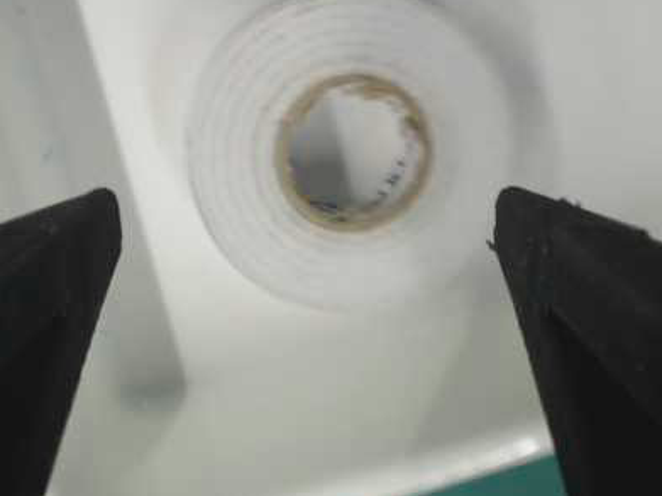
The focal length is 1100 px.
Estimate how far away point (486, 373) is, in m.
0.26
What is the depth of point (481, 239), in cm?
25.4
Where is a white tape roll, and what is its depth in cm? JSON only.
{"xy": [349, 143], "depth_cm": 25.7}
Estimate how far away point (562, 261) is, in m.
0.12
